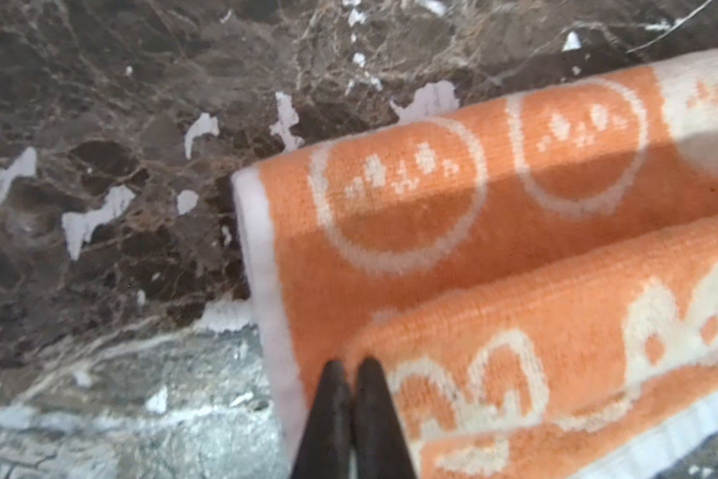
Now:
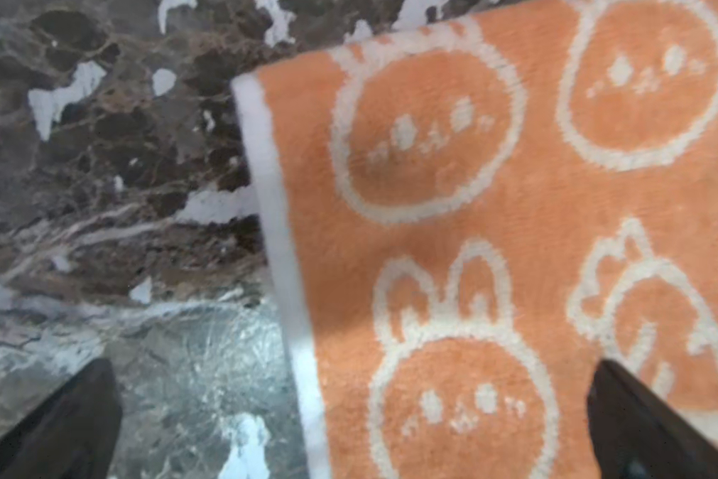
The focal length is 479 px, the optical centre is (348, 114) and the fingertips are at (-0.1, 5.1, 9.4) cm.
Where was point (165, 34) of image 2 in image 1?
[190, 159]
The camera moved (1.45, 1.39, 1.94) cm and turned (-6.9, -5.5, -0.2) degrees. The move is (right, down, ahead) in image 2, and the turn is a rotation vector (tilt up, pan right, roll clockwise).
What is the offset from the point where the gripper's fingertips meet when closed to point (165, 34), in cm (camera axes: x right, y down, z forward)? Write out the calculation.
Match in image 1: (190, 159)
Lens distortion: small
Without the rotation = (190, 159) rotated by (6.9, 5.5, 0.2) degrees = (240, 100)
Parallax in x = 240 - 165 = 75 px
Pixels from centre = 240 - 348 = -108 px
Depth = (focal length * move right - pixels from centre * move ahead) / parallax = (479 * 1.45 - (-108) * 1.94) / 75 = (694.55 - (-209.52)) / 75 = 904.07 / 75 = 12.1 cm
Right of the camera = (x - centre x) * depth / focal length = (165 - 348) * 12.1 / 479 = -4.6 cm
Down from the camera = (y - centre y) * depth / focal length = (34 - 114) * 12.1 / 479 = -2.0 cm
Offset = (right, down, depth) - fingertips = (-4.6, -2.0, 12.1) - (-0.1, 5.1, 9.4) = (-4.5, -7.1, 2.7) cm
If I closed now, would that point be between the fingertips? no
